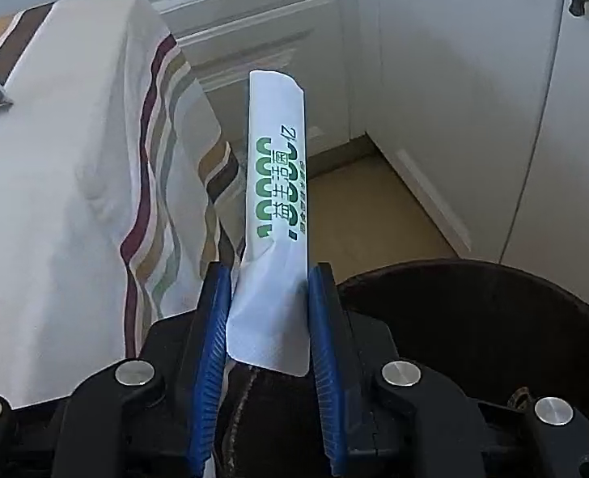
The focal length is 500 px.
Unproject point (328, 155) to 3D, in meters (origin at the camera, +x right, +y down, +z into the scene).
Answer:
(0.067, -0.160, 0.954)

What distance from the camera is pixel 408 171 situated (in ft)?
2.701

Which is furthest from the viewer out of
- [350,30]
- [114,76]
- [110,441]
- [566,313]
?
[350,30]

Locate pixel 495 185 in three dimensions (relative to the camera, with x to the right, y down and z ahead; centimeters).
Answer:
(24.9, -5.9, 58.3)

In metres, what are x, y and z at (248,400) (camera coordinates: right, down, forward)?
(-0.028, 0.103, 0.306)

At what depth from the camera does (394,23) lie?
2.115ft

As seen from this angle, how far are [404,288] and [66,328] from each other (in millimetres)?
246

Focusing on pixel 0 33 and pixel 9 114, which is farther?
pixel 0 33

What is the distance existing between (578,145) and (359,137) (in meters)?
0.566

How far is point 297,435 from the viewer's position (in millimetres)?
361

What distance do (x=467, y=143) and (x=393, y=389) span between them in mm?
585

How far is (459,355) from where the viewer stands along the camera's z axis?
1.249 ft

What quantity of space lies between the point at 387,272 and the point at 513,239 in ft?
1.052

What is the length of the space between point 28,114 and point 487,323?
0.337m

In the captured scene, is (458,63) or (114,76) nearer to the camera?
(114,76)

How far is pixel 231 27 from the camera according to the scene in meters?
0.679

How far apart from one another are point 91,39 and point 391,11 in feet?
1.604

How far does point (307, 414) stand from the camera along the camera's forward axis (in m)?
0.371

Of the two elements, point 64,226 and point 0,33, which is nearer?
point 64,226

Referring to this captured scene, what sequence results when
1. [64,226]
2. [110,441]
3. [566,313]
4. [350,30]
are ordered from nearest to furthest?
[110,441] → [64,226] → [566,313] → [350,30]

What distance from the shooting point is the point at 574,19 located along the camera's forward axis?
34.2 centimetres

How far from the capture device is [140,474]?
6.9cm

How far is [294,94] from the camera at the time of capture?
15.3 centimetres
